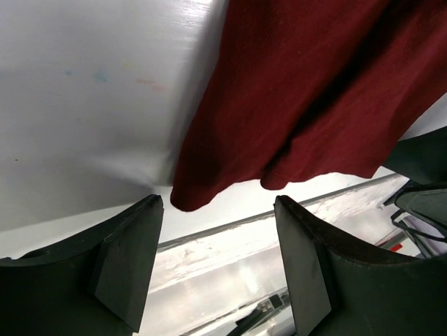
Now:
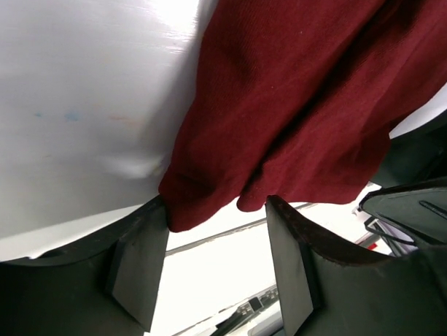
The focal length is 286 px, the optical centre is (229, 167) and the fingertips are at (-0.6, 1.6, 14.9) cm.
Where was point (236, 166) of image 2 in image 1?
[261, 142]
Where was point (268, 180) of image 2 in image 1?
[295, 158]
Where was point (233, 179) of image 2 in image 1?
[257, 156]
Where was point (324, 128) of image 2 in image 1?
[360, 104]
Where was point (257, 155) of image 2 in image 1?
[283, 132]
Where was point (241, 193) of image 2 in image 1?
[265, 170]
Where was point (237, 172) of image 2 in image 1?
[261, 149]
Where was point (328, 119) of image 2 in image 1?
[365, 94]
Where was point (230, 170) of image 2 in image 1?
[254, 146]
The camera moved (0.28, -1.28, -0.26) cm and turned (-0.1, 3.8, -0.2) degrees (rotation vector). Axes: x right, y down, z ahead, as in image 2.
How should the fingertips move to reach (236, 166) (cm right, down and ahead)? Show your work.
In image 1: (261, 142)
Lens distortion: small
Corrected for the turn = (261, 142) rotated by (0.1, -3.8, 0.2) degrees = (242, 142)
Parallax in y = 142 - 166 = -24 px
Pixels from centre = 142 - 167 = -25 px
Depth = (focal length * move down - pixels from centre * move ahead) / parallax = (286 * (-1.28) - (-25) * (-0.26)) / (-24) = (-366.08 - 6.5) / (-24) = -372.58 / (-24) = 15.5 cm
Right of the camera = (x - centre x) * depth / focal length = (236 - 229) * 15.5 / 286 = 0.4 cm
Down from the camera = (y - centre y) * depth / focal length = (166 - 167) * 15.5 / 286 = -0.1 cm
Offset = (right, down, depth) - fingertips = (0.4, -0.1, 15.5) - (-0.6, 1.6, 14.9) = (1.0, -1.7, 0.6) cm
Between the fingers? no
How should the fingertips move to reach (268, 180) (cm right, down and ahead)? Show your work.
In image 1: (295, 158)
Lens distortion: small
Corrected for the turn = (295, 158) rotated by (0.1, -3.8, 0.2) degrees = (275, 158)
Parallax in y = 158 - 180 = -22 px
Pixels from centre = 158 - 167 = -9 px
Depth = (focal length * move down - pixels from centre * move ahead) / parallax = (286 * (-1.28) - (-9) * (-0.26)) / (-22) = (-366.08 - 2.34) / (-22) = -368.42 / (-22) = 16.7 cm
Right of the camera = (x - centre x) * depth / focal length = (268 - 229) * 16.7 / 286 = 2.3 cm
Down from the camera = (y - centre y) * depth / focal length = (180 - 167) * 16.7 / 286 = 0.8 cm
Offset = (right, down, depth) - fingertips = (2.3, 0.8, 16.7) - (-0.6, 1.6, 14.9) = (2.9, -0.8, 1.8) cm
Between the fingers? no
